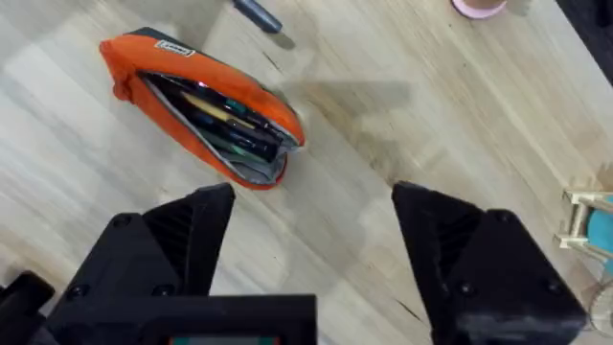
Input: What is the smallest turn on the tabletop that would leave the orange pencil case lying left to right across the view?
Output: approximately 33°
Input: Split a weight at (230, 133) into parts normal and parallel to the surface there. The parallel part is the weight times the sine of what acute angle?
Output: approximately 14°
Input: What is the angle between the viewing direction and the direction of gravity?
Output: approximately 14°
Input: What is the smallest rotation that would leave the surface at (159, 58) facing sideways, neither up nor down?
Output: approximately 27°
